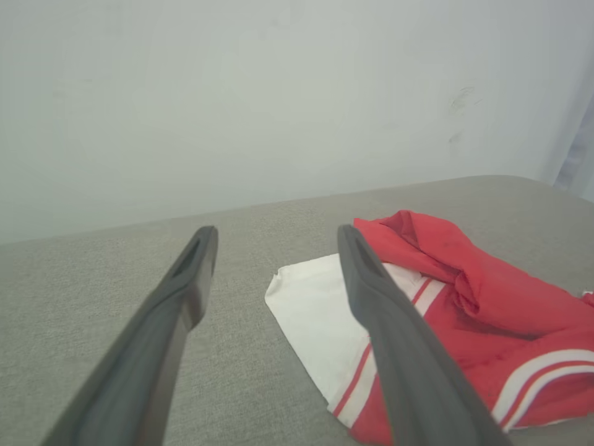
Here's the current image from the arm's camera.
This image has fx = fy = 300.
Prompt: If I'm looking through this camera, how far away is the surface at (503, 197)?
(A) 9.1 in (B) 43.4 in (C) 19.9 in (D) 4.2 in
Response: (C)

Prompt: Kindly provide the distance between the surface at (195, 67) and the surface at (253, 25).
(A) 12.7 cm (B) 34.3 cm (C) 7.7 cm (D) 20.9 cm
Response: (A)

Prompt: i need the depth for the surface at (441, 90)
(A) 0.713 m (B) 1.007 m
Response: (A)

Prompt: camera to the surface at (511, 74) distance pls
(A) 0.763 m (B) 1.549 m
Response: (A)

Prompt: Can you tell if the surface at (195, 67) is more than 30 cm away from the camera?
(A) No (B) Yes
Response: (B)

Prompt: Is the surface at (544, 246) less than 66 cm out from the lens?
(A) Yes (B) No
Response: (A)

